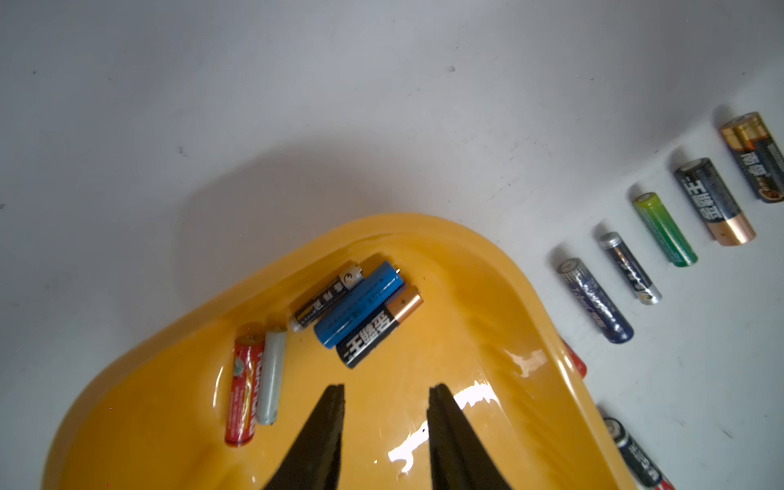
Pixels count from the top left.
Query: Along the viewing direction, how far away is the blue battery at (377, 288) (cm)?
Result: Approx. 13.4 centimeters.
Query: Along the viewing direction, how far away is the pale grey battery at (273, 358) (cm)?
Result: Approx. 13.6 centimeters.
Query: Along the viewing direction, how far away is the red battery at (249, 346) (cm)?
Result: Approx. 13.3 centimeters.
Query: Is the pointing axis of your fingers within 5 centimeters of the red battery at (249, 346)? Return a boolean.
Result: False
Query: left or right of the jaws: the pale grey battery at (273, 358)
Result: Left.
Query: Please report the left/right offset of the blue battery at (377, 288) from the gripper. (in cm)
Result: Left by 0.6 centimeters.
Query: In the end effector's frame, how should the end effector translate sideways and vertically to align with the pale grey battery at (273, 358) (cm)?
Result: Left by 5.7 centimeters, then down by 2.2 centimeters.
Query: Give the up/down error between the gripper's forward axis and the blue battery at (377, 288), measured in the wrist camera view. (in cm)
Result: Up by 0.8 centimeters.
